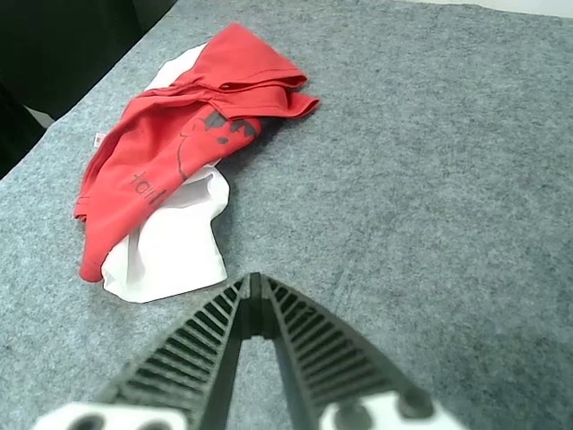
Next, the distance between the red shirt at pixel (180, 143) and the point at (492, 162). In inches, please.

10.4 inches

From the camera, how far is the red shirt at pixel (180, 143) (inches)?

14.0 inches

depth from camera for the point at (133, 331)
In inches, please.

12.1 inches

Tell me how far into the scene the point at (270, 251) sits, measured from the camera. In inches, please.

12.8 inches

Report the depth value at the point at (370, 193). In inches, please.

13.3 inches

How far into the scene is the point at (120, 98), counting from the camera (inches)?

18.5 inches

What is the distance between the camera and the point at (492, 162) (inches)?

13.2 inches

